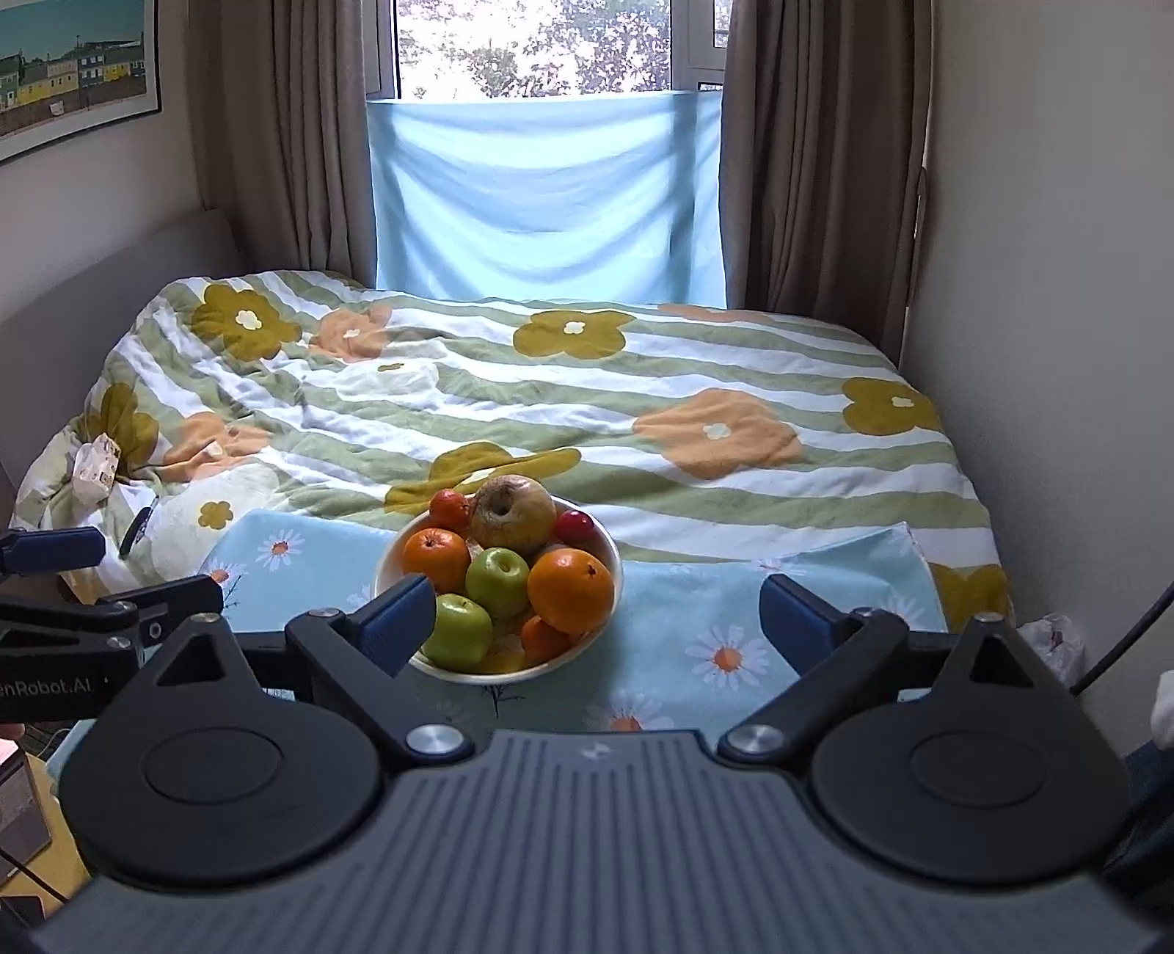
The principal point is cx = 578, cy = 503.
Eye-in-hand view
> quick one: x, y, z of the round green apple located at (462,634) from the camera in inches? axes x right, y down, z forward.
-3.5, 4.9, 13.7
